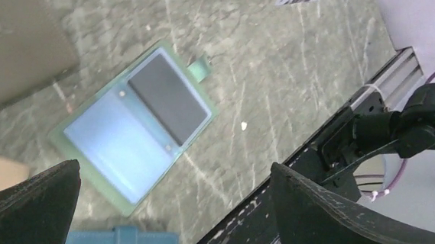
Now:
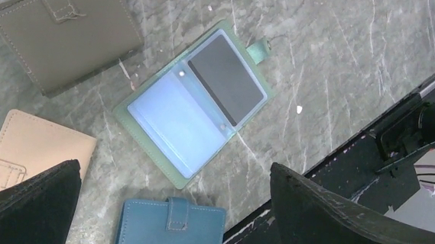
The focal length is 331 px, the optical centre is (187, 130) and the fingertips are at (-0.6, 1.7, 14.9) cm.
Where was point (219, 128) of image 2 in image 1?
[164, 149]
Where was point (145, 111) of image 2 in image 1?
[84, 135]
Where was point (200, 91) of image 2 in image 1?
[143, 111]
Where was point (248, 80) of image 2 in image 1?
[191, 99]
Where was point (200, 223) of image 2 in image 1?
out of view
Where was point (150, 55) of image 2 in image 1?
[87, 75]
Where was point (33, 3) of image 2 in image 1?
out of view
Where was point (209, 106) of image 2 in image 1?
[152, 126]
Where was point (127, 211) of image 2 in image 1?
out of view
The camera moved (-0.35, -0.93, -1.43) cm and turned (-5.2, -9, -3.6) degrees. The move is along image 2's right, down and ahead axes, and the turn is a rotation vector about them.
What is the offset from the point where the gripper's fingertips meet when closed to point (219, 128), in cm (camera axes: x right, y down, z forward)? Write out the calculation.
Same point in image 1: (164, 149)
Lens distortion: small
With the camera's turn undone = (164, 149) rotated by (5.2, 9, 3.6) degrees = (216, 119)
Disparity in y = 119 − 128 = -9 px, too small to triangulate
Estimated depth ≈ 34.8 cm
Right of the camera = (x − centre x) × depth ÷ focal length = (219 − 187) × 34.8 ÷ 331 = 3.4 cm
Down from the camera = (y − centre y) × depth ÷ focal length = (128 − 130) × 34.8 ÷ 331 = -0.2 cm
Offset = (right, down, depth) − fingertips = (3.4, -0.2, 34.8) − (-0.6, 1.7, 14.9) = (4.0, -1.9, 19.9) cm
Between the fingers? no
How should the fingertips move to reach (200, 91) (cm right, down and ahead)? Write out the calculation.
Same point in image 1: (143, 111)
Lens distortion: small
With the camera's turn undone = (143, 111) rotated by (5.2, 9, 3.6) degrees = (197, 80)
Disparity in y = 80 − 91 = -11 px
Pixels from centre = 80 − 130 = -50 px
Depth = (focal length × move down − pixels from centre × move ahead) ÷ disparity = (331 × (-0.93) − (-50) × (-1.43)) ÷ (-11) = (-307.83 − 71.5) ÷ (-11) = -379.33 ÷ (-11) = 34.5 cm
Right of the camera = (x − centre x) × depth ÷ focal length = (200 − 187) × 34.5 ÷ 331 = 1.4 cm
Down from the camera = (y − centre y) × depth ÷ focal length = (91 − 130) × 34.5 ÷ 331 = -4.1 cm
Offset = (right, down, depth) − fingertips = (1.4, -4.1, 34.5) − (-0.6, 1.7, 14.9) = (2.0, -5.8, 19.6) cm
Between the fingers? no
